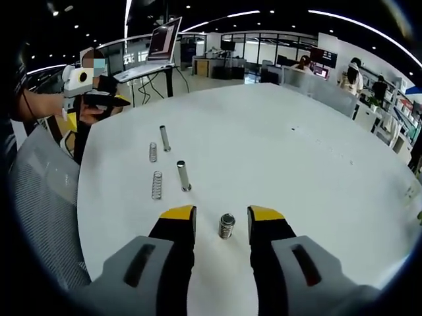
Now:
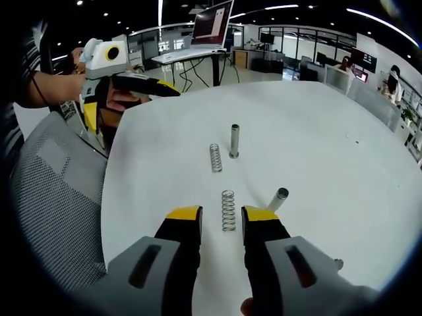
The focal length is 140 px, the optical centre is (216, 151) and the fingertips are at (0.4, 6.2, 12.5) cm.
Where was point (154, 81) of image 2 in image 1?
[114, 97]
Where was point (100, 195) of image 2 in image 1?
[75, 197]
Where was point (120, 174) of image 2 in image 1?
[92, 178]
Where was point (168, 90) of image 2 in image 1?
[126, 104]
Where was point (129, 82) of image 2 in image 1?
[95, 98]
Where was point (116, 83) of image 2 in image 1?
[86, 100]
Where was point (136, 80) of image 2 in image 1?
[100, 96]
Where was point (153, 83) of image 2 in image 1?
[113, 98]
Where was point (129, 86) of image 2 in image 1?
[96, 101]
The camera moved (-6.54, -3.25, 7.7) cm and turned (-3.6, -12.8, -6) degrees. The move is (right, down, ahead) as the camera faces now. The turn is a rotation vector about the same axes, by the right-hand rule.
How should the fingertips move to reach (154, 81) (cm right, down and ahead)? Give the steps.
Same point in image 1: (114, 97)
Lens distortion: too large to triangulate
Depth ≈ 20.6 cm
Right of the camera ≈ -10.9 cm
Down from the camera ≈ -12.2 cm
From the fingertips = (right, down, depth) - fingertips = (-10.9, -12.2, 20.6) - (0.4, 6.2, 12.5) = (-11.3, -18.4, 8.1) cm
Is that point where the fingertips would close? no
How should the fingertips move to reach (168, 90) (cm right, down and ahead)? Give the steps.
Same point in image 1: (126, 104)
Lens distortion: too large to triangulate
Depth ≈ 21.7 cm
Right of the camera ≈ -8.4 cm
Down from the camera ≈ -10.6 cm
From the fingertips = (right, down, depth) - fingertips = (-8.4, -10.6, 21.7) - (0.4, 6.2, 12.5) = (-8.8, -16.8, 9.2) cm
Is that point where the fingertips would close? no
